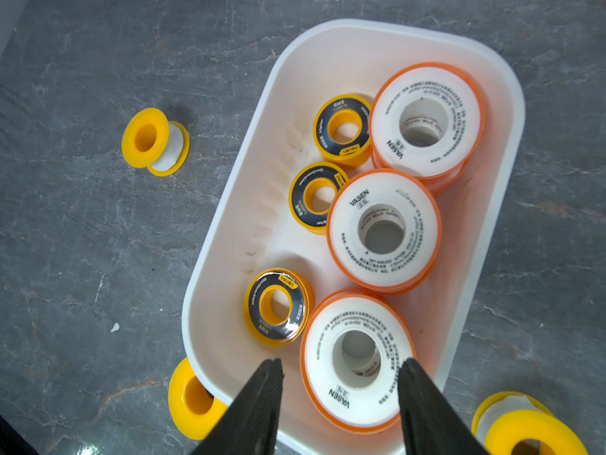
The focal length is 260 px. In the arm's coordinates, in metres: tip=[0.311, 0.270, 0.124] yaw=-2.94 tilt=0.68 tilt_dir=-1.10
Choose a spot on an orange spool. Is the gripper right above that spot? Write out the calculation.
Orange spool: pixel (355, 361)
Spot straight below the gripper: (361, 335)
Gap right in the picture ≈ -0.006 m
Gap up in the picture ≈ -0.018 m
Picture right, in the arm's axes = (cos(yaw), sin(yaw)) = (cos(-2.94), sin(-2.94)) = (-0.980, -0.200)
Picture up, in the arm's axes = (-sin(yaw), cos(yaw)) = (0.200, -0.980)
Move = gap right · picture right + gap up · picture up = -0.006 · (-0.980, -0.200) + (-0.018) · (0.200, -0.980) = (0.002, 0.019) m
Goal = tip + move = (0.311, 0.270) + (0.002, 0.019) = (0.313, 0.289) m
Distance to move = √(0.002² + 0.019²) = 0.019 m
Lined up (within 0.02 m)? 0.019 < 0.02, so yes
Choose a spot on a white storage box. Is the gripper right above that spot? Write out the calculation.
White storage box: pixel (336, 63)
Spot straight below the gripper: (361, 335)
Gap right in the picture ≈ -0.017 m
Gap up in the picture ≈ 0.181 m
Picture right, in the arm's axes = (cos(yaw), sin(yaw)) = (cos(-2.94), sin(-2.94)) = (-0.980, -0.200)
Picture up, in the arm's axes = (-sin(yaw), cos(yaw)) = (0.200, -0.980)
Move = gap right · picture right + gap up · picture up = -0.017 · (-0.980, -0.200) + 0.181 · (0.200, -0.980) = (0.053, -0.174) m
Goal = tip + move = (0.311, 0.270) + (0.053, -0.174) = (0.364, 0.096) m
Distance to move = √(0.053² + (-0.174)²) = 0.182 m
Lined up (within 0.02 m)? 0.182 ≥ 0.02, so no
